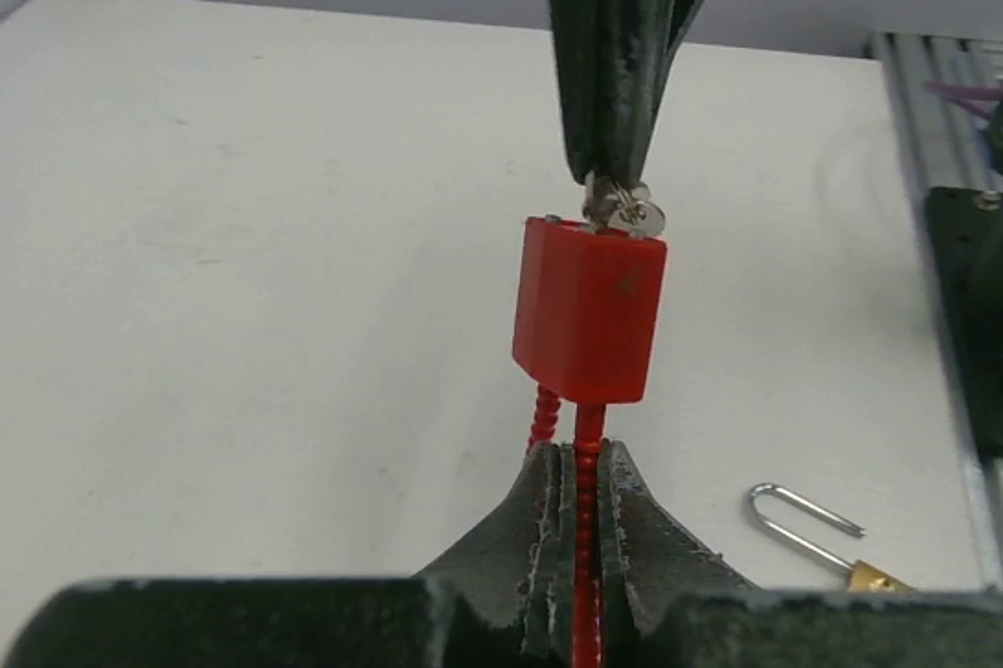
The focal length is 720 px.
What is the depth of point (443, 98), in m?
0.520
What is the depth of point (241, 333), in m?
0.386
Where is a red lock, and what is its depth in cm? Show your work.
Pixel: (590, 283)
Endpoints: (573, 400), (597, 231)
Size in the image = √((597 - 573)² + (400 - 231)²) = 171 px
True size ≈ 3.1 cm
Depth = focal length × true size / size in the image = 720 × 3.1 / 171 = 13.1 cm
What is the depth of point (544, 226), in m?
0.130
